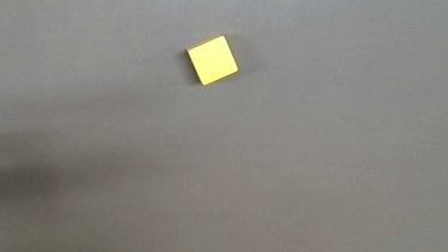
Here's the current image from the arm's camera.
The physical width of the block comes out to 2 inches.
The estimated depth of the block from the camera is 24 inches.
